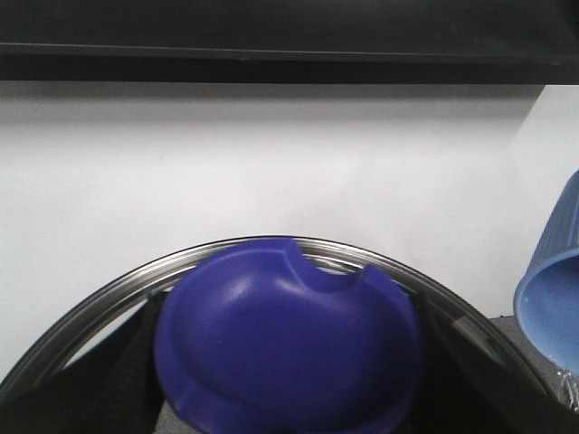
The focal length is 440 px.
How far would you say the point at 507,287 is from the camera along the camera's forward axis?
0.534 meters

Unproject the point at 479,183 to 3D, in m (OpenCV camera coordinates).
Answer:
(0.196, -0.016, 0.464)

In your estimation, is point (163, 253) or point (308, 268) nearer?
point (308, 268)

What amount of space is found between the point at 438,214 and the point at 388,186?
70 millimetres

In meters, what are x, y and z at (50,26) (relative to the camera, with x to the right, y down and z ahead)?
(-0.141, -0.102, 0.265)

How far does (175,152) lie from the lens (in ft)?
1.236

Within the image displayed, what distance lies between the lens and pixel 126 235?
39.6 cm

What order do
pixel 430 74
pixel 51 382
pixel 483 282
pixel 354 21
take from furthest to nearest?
1. pixel 483 282
2. pixel 430 74
3. pixel 354 21
4. pixel 51 382

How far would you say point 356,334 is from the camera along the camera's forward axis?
0.099m

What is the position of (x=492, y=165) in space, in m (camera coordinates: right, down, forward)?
(0.206, -0.035, 0.457)

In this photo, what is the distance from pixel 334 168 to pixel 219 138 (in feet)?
0.365

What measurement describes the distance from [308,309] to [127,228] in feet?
1.071

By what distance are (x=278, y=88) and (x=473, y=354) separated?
320 millimetres

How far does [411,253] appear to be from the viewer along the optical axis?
480mm

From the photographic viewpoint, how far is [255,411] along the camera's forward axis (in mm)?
85

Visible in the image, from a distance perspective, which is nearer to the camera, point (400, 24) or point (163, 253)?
point (400, 24)

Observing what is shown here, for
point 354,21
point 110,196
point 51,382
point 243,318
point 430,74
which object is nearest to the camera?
point 51,382

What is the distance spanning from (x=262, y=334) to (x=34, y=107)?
12.51 inches

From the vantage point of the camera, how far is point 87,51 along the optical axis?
268mm

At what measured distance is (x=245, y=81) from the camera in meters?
0.309

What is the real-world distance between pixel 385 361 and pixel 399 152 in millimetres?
353

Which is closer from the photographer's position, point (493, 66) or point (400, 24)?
point (400, 24)

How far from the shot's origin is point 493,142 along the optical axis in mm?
447
